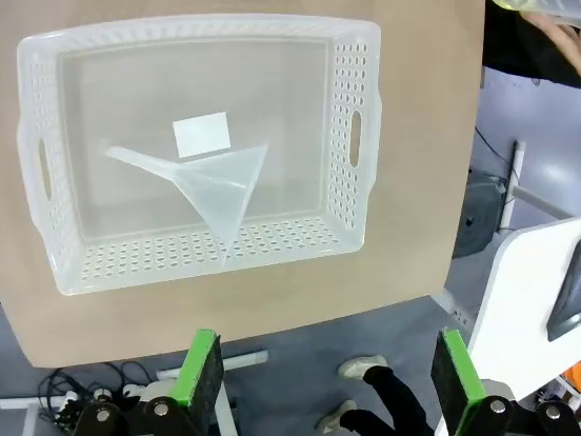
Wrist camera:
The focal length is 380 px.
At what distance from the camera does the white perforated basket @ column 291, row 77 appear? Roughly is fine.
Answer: 0.35 meters or so.
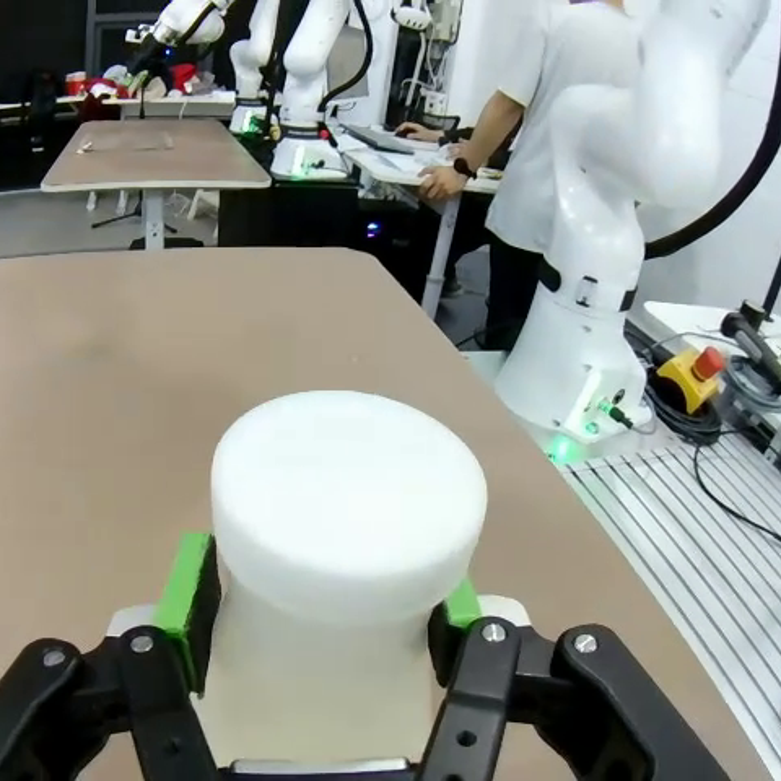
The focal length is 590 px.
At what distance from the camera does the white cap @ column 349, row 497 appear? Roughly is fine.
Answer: 0.11 meters or so.
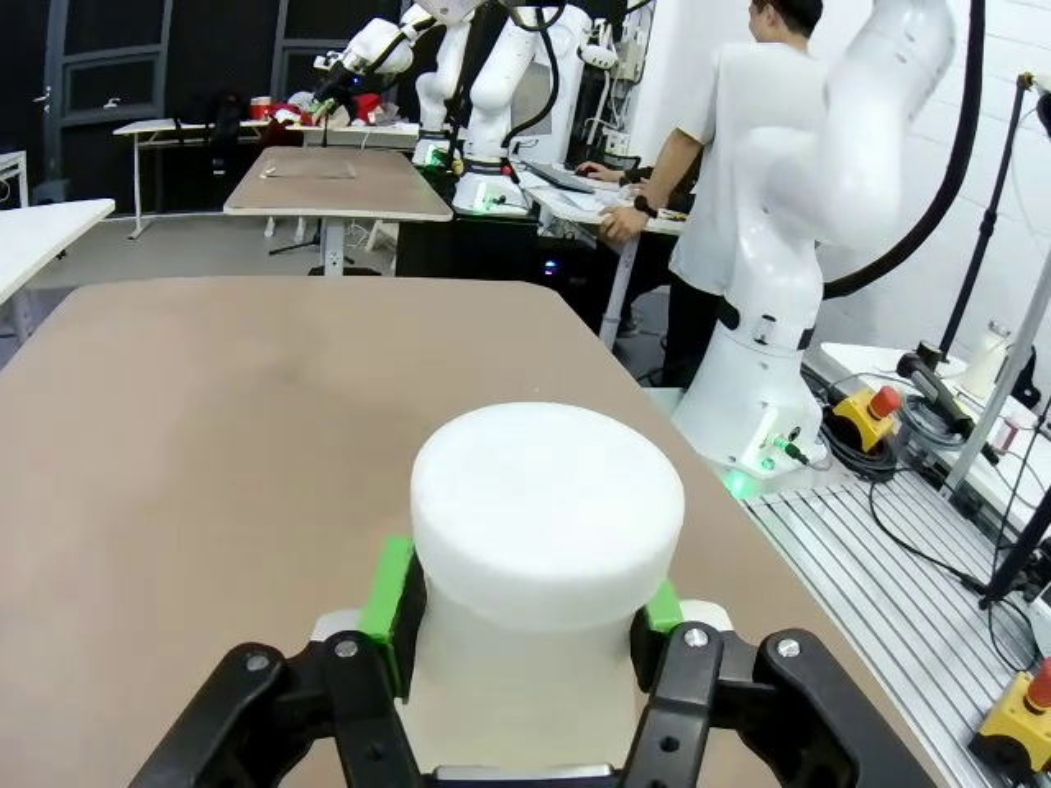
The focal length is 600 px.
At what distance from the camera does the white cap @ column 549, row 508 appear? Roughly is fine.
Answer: 0.11 meters or so.
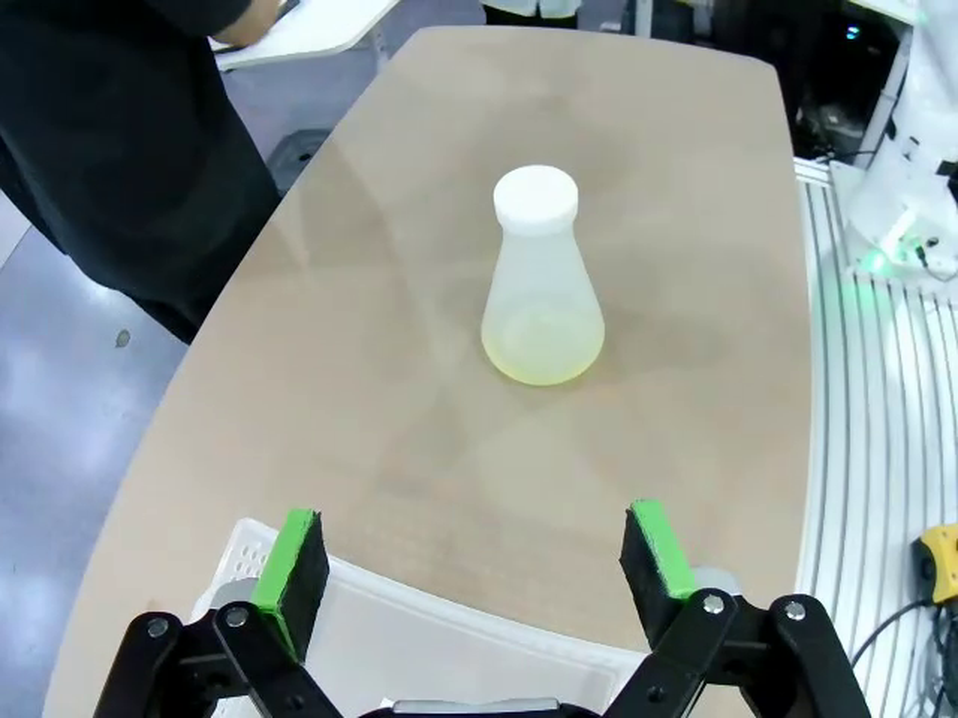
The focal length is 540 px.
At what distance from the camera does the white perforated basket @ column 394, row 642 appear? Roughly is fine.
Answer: 0.36 meters or so.
